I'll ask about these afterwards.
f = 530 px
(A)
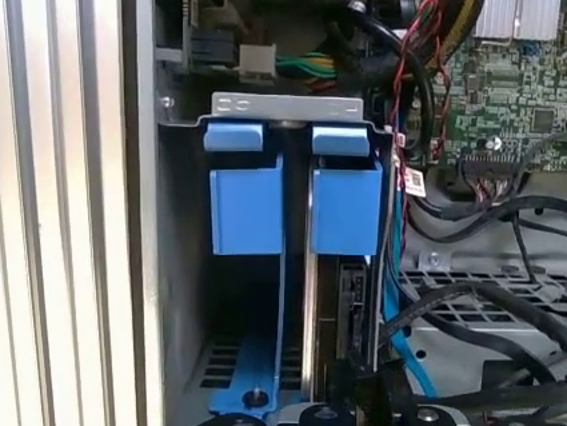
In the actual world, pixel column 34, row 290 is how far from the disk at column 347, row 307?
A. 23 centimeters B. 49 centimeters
A
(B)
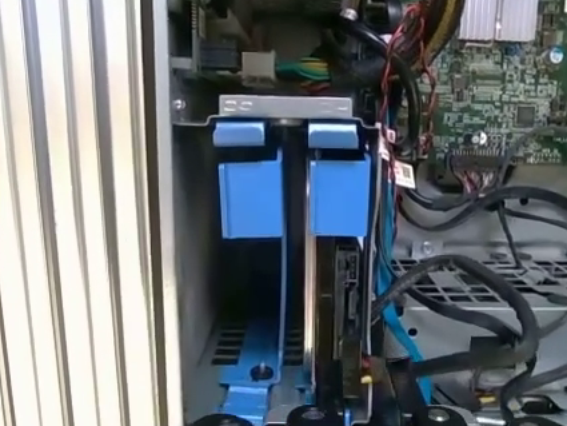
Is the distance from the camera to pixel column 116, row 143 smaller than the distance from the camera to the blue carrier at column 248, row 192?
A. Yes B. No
B
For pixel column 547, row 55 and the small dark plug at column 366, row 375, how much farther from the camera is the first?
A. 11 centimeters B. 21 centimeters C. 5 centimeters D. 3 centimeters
A
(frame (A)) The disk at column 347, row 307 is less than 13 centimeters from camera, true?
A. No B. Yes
A
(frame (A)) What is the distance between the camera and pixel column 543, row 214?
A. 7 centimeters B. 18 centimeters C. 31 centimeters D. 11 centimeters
C
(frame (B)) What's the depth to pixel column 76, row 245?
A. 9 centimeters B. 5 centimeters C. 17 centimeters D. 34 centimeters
D
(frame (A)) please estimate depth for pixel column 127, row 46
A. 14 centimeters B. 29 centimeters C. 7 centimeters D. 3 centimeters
A
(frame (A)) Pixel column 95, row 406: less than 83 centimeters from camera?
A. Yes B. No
A
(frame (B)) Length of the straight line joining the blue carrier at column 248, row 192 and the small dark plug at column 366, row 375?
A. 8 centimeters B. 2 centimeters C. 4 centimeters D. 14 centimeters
A
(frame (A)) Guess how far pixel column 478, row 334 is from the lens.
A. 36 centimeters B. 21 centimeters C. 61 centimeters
B
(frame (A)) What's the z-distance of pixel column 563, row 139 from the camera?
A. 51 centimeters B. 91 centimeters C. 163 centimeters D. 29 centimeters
D
